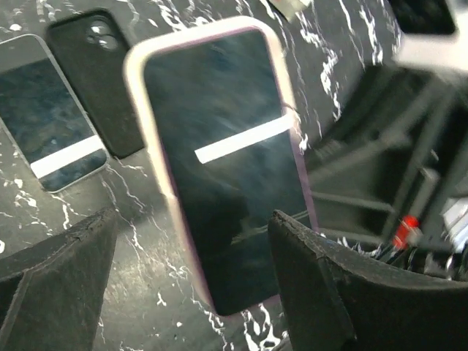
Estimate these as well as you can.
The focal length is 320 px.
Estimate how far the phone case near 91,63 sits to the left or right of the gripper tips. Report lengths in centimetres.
About 10.7 cm to the left.
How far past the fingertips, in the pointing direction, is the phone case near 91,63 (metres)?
0.219 m more.
